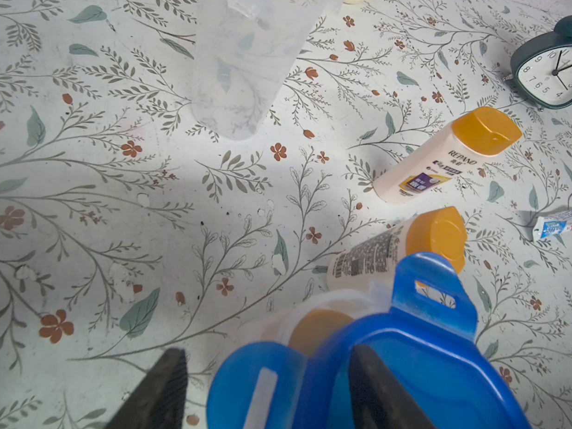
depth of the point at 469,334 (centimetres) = 11.3
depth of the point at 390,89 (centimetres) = 35.5
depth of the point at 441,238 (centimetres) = 16.8
